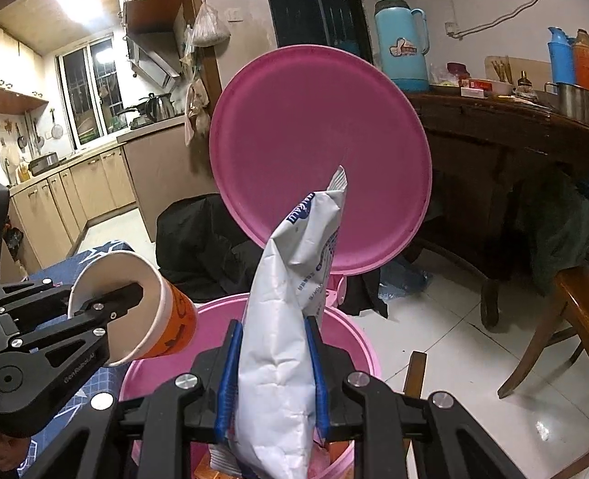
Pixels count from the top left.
closer to camera (the wipes packet seen at x=285, y=370 vs the open pink bin seen at x=344, y=323) ... wipes packet
the spot at x=492, y=194 distance from lens (centimetres) ... 83
which nearer the spot at x=450, y=61 vs the spot at x=78, y=240 ... spot at x=450, y=61
